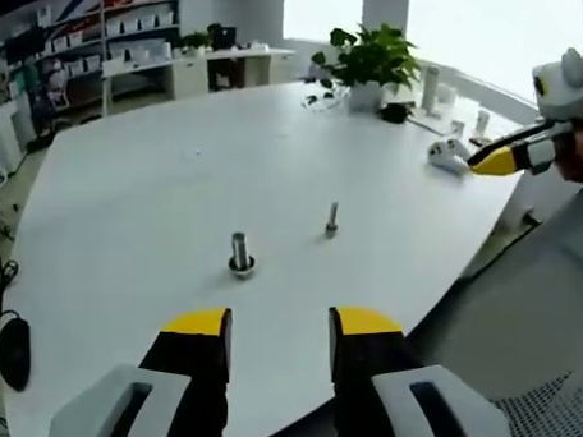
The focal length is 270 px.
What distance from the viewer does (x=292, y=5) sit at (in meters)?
3.288

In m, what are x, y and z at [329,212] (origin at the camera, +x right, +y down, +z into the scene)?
(0.068, -0.010, 0.485)

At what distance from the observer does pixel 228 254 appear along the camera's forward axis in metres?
0.394

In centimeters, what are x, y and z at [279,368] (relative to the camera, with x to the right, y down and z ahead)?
(-1.1, 16.7, 26.8)

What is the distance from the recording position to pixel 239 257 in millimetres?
342

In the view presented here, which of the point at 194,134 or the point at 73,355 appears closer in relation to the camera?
the point at 73,355

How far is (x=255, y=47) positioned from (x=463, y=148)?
3.342 m

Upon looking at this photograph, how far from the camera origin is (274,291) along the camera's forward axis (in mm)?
349

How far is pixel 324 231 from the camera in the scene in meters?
0.445

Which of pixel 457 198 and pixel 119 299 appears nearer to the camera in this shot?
pixel 119 299

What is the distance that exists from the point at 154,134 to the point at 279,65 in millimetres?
2883

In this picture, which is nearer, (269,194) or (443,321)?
(443,321)

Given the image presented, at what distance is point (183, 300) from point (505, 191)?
0.810 metres

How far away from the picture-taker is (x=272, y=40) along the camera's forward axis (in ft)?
12.769

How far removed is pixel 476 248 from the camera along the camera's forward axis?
1.371 ft

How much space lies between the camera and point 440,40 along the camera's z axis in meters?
1.997

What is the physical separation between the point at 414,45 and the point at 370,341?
41.89 inches
